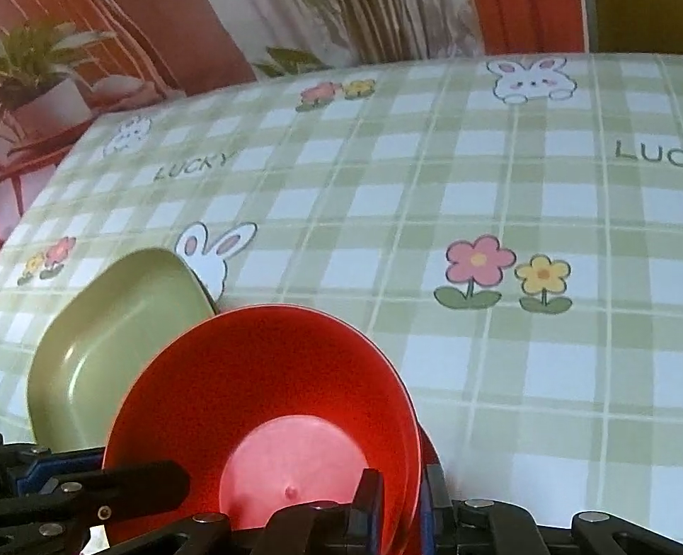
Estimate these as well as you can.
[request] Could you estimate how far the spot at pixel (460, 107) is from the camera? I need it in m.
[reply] Around 0.415 m.
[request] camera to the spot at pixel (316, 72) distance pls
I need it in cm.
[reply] Around 55.3 cm.
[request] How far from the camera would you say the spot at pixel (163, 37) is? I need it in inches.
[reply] Around 23.2 in.
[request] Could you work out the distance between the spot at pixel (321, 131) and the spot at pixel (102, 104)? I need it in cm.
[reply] Around 43.6 cm.
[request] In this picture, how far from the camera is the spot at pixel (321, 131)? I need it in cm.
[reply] Around 45.2 cm.
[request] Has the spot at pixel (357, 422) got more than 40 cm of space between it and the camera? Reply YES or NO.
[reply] NO.
